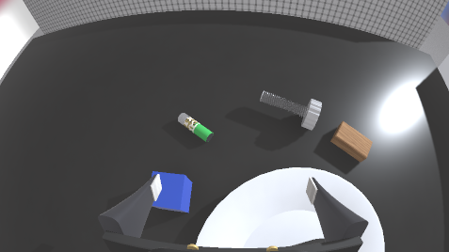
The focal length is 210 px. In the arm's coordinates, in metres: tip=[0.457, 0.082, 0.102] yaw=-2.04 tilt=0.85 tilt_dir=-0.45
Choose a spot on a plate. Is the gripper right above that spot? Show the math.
Plate: at (291, 217)
Spot straight below the gripper: (235, 199)
Gap right in the image ~ 0.063 m
Gap up in the image ~ -0.020 m
Image right, in the arm's axes = (cos(yaw), sin(yaw)) = (cos(-2.04), sin(-2.04)) = (-0.452, -0.892)
Image up, in the arm's axes = (-sin(yaw), cos(yaw)) = (0.892, -0.452)
Move = gap right * image right + gap up * image up = 0.063 * (-0.452, -0.892) + (-0.020) * (0.892, -0.452) = (-0.046, -0.047) m
Target = tip + move = (0.457, 0.082) + (-0.046, -0.047) = (0.411, 0.035) m
Length of the move = sqrt((-0.046)**2 + (-0.047)**2) = 0.066 m
Lined up (within 0.02 m)? 0.066 >= 0.02, so no
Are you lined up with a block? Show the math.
Block: at (173, 192)
Spot straight below the gripper: (235, 199)
Gap right in the image ~ -0.061 m
Gap up in the image ~ 0.001 m
Image right, in the arm's axes = (cos(yaw), sin(yaw)) = (cos(-2.04), sin(-2.04)) = (-0.452, -0.892)
Image up, in the arm's axes = (-sin(yaw), cos(yaw)) = (0.892, -0.452)
Move = gap right * image right + gap up * image up = -0.061 * (-0.452, -0.892) + 0.001 * (0.892, -0.452) = (0.028, 0.054) m
Target = tip + move = (0.457, 0.082) + (0.028, 0.054) = (0.485, 0.136) m
Length of the move = sqrt(0.028**2 + 0.054**2) = 0.061 m
Lined up (within 0.02 m)? 0.061 >= 0.02, so no
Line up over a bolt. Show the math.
Bolt: at (309, 115)
Spot straight below the gripper: (235, 199)
Gap right in the image ~ 0.088 m
Gap up in the image ~ 0.095 m
Image right, in the arm's axes = (cos(yaw), sin(yaw)) = (cos(-2.04), sin(-2.04)) = (-0.452, -0.892)
Image up, in the arm's axes = (-sin(yaw), cos(yaw)) = (0.892, -0.452)
Move = gap right * image right + gap up * image up = 0.088 * (-0.452, -0.892) + 0.095 * (0.892, -0.452) = (0.045, -0.121) m
Target = tip + move = (0.457, 0.082) + (0.045, -0.121) = (0.502, -0.039) m
Length of the move = sqrt(0.045**2 + (-0.121)**2) = 0.129 m
Lined up before moving (within 0.02 m)? 0.129 >= 0.02, so no
